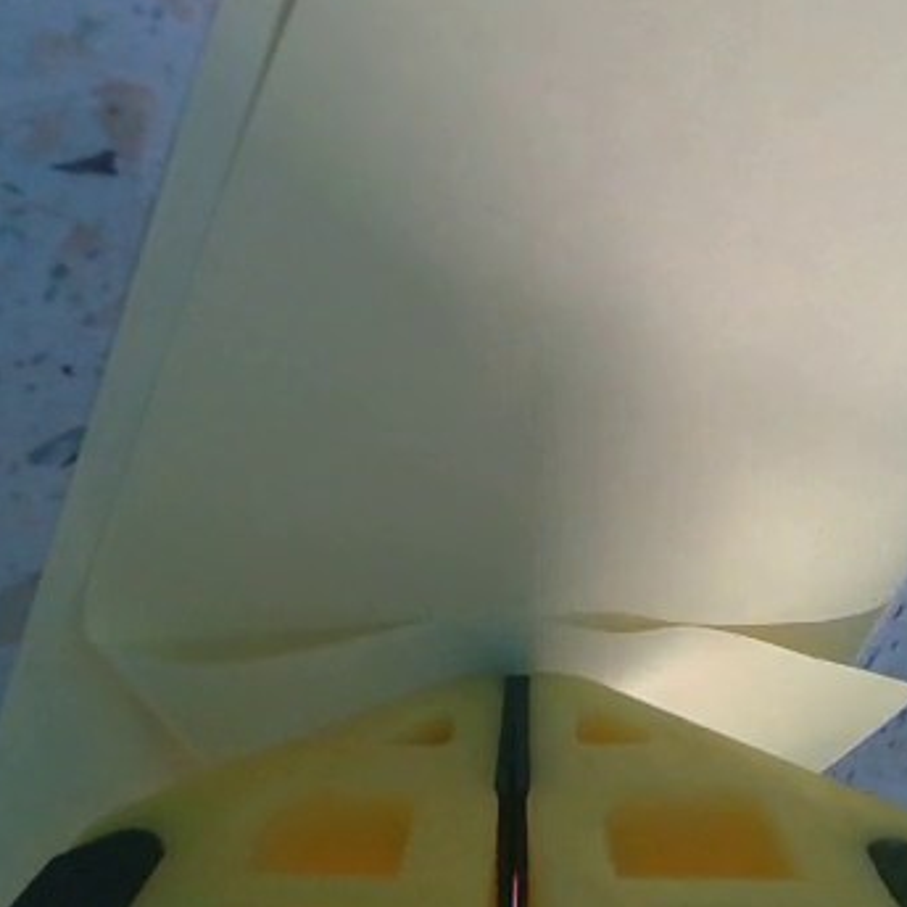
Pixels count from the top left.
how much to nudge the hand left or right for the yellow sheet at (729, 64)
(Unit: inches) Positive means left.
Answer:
-0.6
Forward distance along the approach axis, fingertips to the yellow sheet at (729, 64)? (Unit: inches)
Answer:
0.4
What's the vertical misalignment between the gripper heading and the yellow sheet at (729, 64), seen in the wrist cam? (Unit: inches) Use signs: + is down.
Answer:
-2.2
